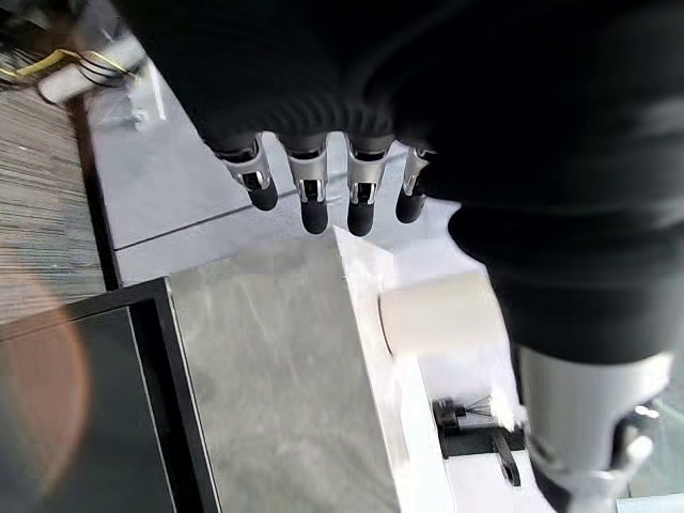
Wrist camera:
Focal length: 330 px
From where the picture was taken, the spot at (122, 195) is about 32.5 in away.
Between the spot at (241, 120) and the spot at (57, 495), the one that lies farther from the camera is the spot at (57, 495).
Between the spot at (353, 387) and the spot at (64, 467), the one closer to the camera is the spot at (353, 387).
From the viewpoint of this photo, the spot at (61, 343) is 13.6 in away.
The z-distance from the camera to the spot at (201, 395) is 12.2 in.
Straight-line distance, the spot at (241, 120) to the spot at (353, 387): 9.5 in.
